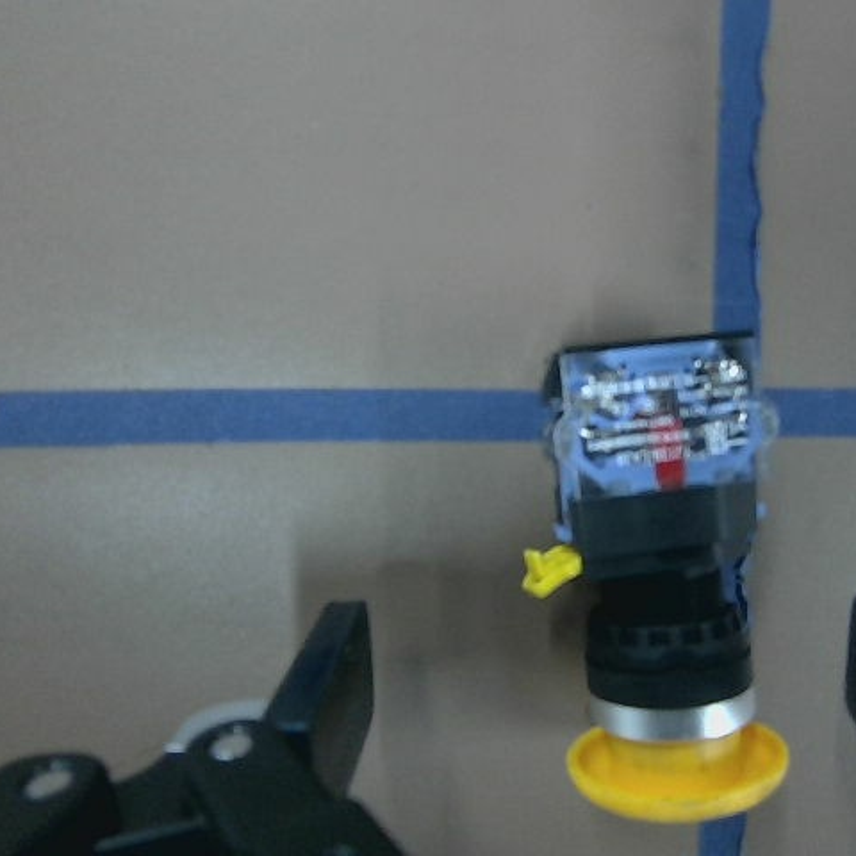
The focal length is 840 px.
Lining up the fingers on the button near x=667, y=571 means moving them 9 millimeters right and 18 millimeters up.
